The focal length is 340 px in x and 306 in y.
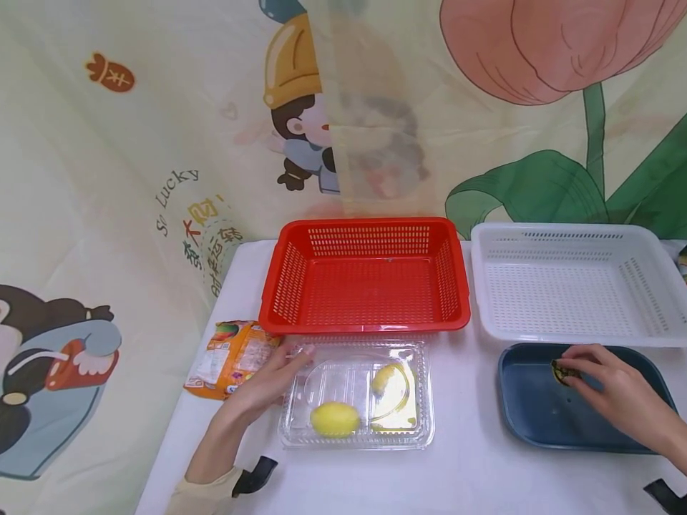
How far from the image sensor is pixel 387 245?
0.729 m

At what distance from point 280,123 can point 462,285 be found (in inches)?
16.69

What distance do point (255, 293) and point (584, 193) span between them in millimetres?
684

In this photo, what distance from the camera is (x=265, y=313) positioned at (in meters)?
0.578

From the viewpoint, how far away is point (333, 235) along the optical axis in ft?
2.366

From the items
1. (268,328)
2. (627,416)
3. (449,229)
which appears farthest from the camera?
(449,229)

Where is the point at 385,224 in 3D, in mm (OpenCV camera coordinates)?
(87, -76, 686)

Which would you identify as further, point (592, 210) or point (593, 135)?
point (592, 210)

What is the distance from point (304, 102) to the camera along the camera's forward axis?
535mm

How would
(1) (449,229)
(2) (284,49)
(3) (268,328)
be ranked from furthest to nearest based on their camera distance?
(1) (449,229)
(3) (268,328)
(2) (284,49)

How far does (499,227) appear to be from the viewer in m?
0.638

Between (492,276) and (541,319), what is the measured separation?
130 mm

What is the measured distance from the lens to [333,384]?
1.936ft

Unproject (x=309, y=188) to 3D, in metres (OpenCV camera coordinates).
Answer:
(-0.066, -0.152, 0.686)

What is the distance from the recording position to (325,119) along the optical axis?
54.9cm

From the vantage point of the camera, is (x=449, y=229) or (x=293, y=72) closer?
(x=293, y=72)

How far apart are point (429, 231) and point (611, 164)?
1.138 feet

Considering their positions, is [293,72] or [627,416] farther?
[293,72]

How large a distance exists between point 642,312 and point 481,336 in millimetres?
294

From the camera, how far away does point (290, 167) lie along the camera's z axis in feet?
2.104

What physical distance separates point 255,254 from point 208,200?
6.56 inches

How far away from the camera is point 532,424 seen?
0.488 m

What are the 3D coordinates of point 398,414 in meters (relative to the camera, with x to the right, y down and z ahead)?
(0.085, 0.269, 0.513)
